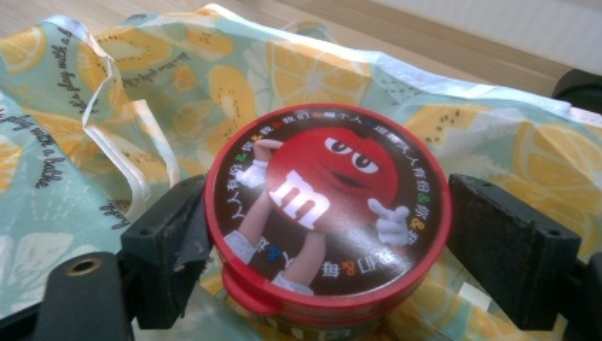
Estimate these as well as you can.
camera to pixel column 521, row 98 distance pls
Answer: 95 millimetres.
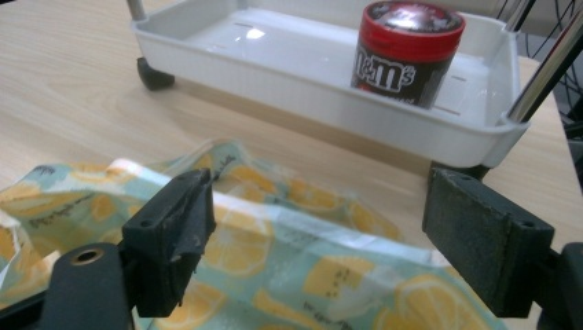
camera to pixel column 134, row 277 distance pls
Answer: 63 millimetres.
